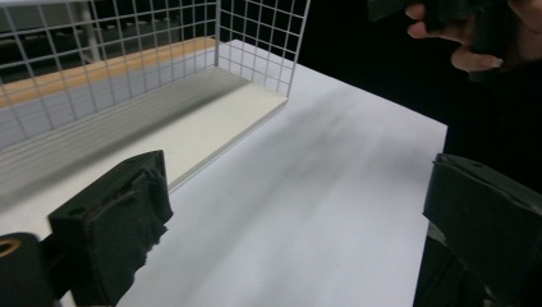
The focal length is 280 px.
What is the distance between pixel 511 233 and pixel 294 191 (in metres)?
0.264

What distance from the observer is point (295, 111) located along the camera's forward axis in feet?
1.516

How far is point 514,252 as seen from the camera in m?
0.061

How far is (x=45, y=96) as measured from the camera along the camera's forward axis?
1.233 feet

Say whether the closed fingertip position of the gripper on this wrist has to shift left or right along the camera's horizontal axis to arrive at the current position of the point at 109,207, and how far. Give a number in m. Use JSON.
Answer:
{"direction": "left", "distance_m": 0.046}

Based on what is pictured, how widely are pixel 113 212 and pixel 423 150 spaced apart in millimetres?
468

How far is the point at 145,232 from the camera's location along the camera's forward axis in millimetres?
76

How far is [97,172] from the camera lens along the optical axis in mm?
279

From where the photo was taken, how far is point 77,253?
57 mm

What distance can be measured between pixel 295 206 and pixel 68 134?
26.8cm

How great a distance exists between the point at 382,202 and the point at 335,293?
138 mm

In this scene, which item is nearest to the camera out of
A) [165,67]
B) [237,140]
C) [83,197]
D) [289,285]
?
[83,197]

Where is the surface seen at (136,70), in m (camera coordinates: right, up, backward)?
(-0.228, 0.140, -0.466)

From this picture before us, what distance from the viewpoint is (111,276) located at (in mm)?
62

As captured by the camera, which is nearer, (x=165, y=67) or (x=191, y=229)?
(x=191, y=229)

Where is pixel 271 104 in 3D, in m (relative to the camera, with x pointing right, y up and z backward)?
(0.001, 0.079, -0.441)

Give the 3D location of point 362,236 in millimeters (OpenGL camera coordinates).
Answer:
(96, -86, -291)

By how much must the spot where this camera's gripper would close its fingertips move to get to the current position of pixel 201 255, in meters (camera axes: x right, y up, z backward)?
(-0.071, -0.082, -0.132)

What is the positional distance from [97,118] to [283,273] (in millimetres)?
287

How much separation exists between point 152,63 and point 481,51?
487 millimetres

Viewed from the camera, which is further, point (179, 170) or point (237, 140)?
point (237, 140)

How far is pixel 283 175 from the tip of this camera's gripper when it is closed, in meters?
0.228

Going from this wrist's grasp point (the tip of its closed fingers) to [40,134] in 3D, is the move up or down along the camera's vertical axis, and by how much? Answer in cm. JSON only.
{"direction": "up", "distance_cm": 2.8}

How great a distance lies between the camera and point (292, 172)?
34.9 centimetres

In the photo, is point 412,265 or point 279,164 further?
point 279,164

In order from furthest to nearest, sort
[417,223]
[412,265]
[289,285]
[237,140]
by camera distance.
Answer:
[237,140] → [417,223] → [412,265] → [289,285]

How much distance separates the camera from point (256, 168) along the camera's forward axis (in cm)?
34.3
